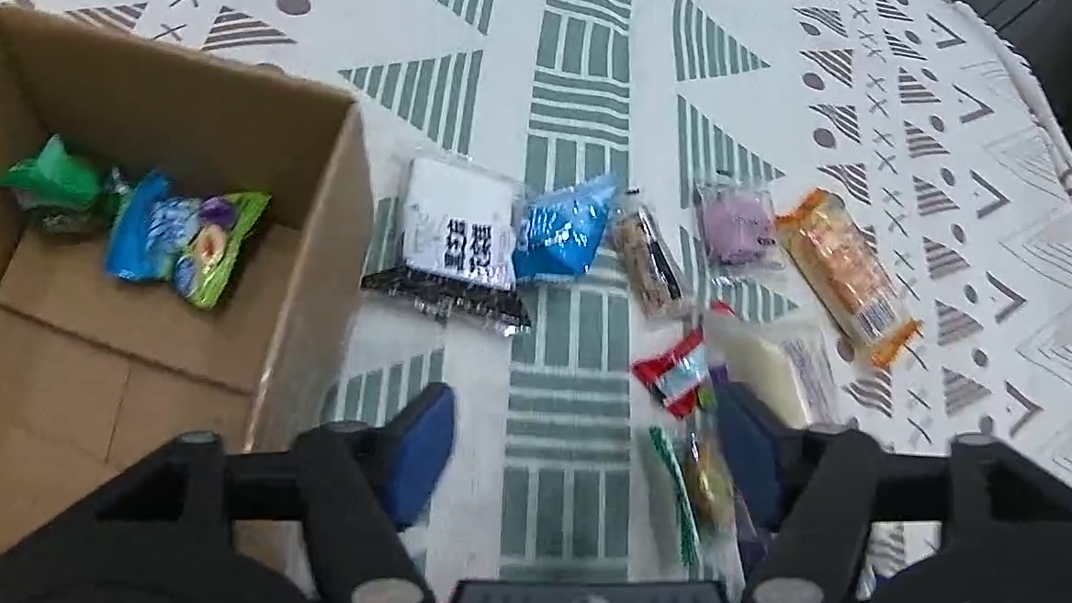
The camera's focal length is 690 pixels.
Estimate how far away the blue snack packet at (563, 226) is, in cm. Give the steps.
Physical size ≈ 3.5 cm
Edge pixels: (525, 215), (602, 238)
Size in the image = √((602 - 525)² + (238 - 215)²) = 80 px
Distance from the camera = focal length · physical size / size in the image = 690 · 3.5 / 80 = 30.2 cm
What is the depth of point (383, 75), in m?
0.324
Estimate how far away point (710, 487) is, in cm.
27.6
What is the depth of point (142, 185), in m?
0.228
